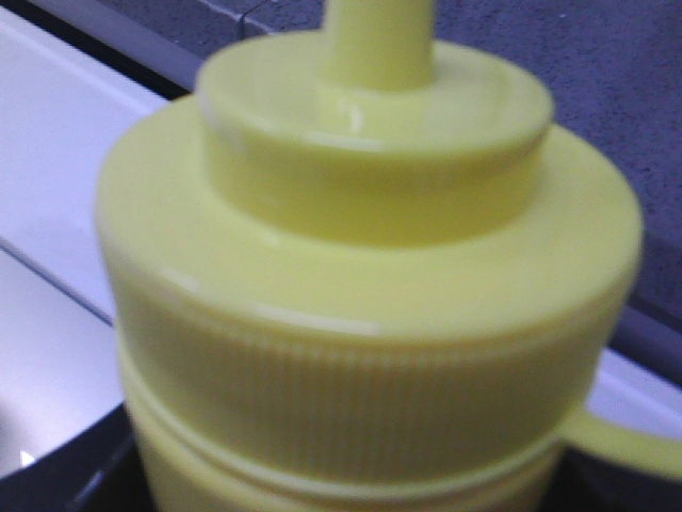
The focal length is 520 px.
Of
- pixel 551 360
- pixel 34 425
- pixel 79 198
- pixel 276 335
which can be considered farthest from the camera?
pixel 79 198

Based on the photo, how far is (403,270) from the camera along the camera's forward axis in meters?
0.063

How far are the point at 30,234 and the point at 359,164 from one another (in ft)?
0.982

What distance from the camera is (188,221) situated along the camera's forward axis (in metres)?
0.067

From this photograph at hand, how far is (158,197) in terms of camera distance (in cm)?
7.2

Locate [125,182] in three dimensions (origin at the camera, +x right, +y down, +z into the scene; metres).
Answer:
(-0.031, -0.009, 0.076)

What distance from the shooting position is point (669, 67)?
354mm

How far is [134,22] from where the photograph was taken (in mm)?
341

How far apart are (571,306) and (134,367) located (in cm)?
7.3

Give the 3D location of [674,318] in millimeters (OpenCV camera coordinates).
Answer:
(194, 43, 306)

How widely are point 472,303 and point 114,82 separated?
389 mm

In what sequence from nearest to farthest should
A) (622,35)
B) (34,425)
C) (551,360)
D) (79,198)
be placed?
1. (551,360)
2. (34,425)
3. (79,198)
4. (622,35)

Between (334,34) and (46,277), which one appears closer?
(334,34)

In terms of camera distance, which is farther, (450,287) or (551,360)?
(551,360)

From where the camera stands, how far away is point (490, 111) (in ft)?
0.245

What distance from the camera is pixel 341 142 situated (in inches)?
2.42

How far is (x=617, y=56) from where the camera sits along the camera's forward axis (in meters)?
0.350

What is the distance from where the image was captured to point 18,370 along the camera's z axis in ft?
0.730

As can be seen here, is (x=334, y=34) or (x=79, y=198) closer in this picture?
(x=334, y=34)

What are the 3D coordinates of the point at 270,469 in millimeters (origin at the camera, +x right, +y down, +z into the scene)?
(-8, 28, 65)

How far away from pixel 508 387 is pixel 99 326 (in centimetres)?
21.8

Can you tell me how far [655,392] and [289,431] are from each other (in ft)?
1.082

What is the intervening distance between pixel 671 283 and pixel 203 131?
0.273m
